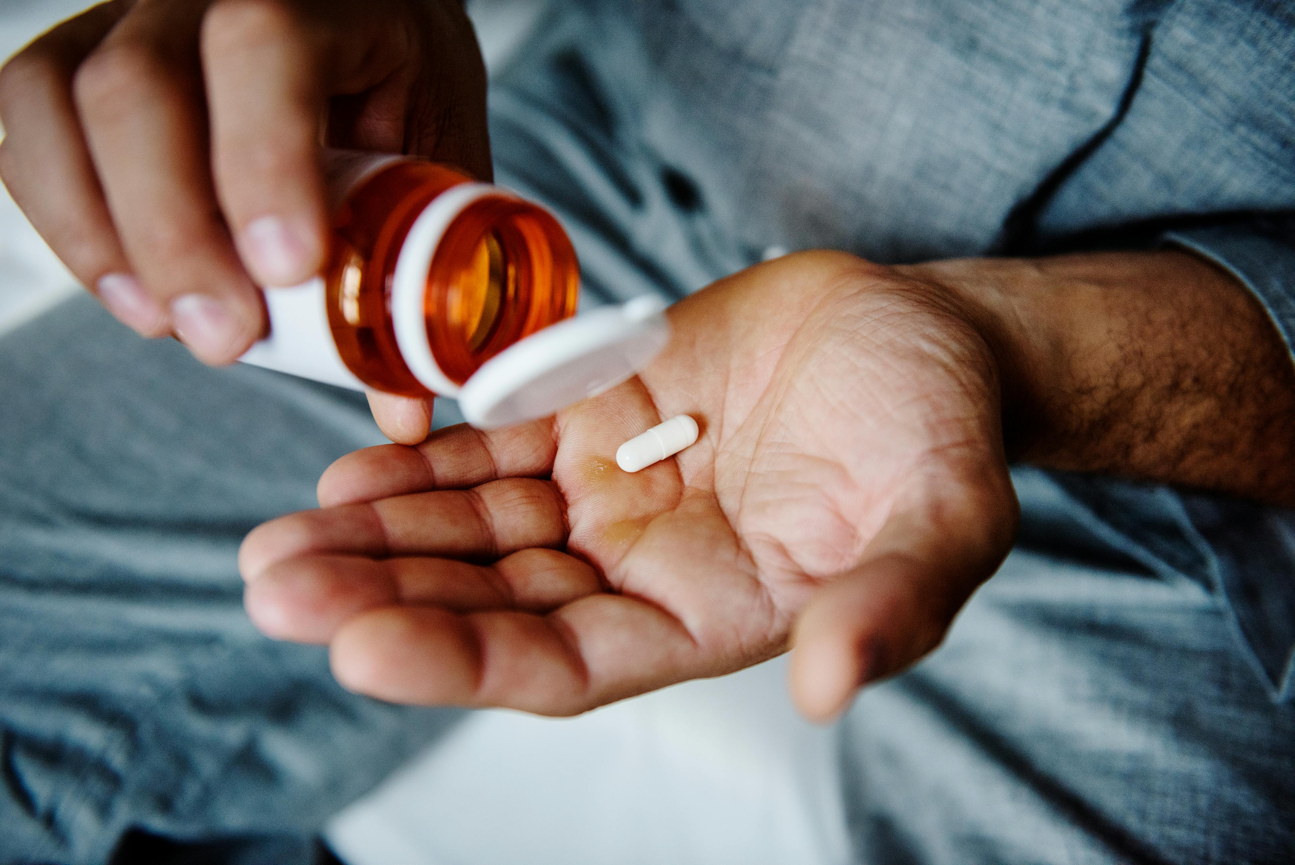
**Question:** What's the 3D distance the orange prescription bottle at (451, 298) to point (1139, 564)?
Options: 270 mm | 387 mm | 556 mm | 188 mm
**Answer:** 188 mm

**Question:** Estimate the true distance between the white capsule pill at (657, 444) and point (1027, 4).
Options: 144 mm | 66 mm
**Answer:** 144 mm

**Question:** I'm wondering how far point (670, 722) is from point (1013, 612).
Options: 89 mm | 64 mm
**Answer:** 89 mm

